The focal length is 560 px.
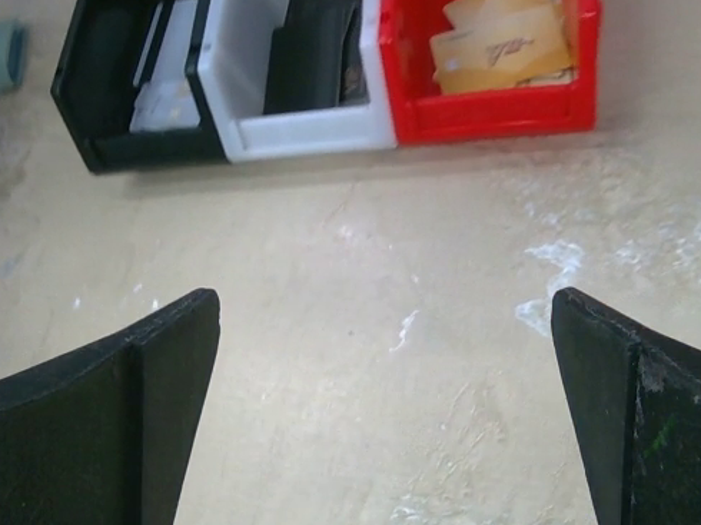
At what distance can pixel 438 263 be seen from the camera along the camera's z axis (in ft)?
1.152

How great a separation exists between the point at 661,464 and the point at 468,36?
348 millimetres

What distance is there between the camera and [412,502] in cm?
31.6

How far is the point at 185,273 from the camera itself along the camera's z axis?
1.359 feet

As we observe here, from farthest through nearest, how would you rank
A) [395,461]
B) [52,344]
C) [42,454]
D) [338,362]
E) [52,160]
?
[52,160] → [52,344] → [338,362] → [395,461] → [42,454]

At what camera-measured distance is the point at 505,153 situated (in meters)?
0.357

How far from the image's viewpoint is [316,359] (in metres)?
0.360

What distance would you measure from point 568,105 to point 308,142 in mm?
164

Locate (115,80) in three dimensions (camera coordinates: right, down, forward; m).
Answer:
(-0.186, -0.144, 0.451)

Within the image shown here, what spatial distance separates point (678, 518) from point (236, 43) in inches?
14.92

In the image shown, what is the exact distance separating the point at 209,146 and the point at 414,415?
226 mm

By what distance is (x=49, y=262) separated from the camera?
462mm

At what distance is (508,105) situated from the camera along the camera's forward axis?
0.323m

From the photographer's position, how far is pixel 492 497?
0.992ft

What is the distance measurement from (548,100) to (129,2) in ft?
1.159

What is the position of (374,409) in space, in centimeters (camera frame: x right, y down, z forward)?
(1.5, 8.8, 33.8)

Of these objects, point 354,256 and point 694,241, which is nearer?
point 694,241

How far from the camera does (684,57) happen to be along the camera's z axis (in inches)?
13.15

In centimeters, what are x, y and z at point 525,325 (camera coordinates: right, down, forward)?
(10.2, 3.7, 32.2)

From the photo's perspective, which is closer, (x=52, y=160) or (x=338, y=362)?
(x=338, y=362)

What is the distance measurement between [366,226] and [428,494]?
0.551 feet

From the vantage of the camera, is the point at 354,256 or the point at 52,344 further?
the point at 52,344

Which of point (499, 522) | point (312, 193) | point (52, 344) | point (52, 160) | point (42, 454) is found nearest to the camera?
point (42, 454)
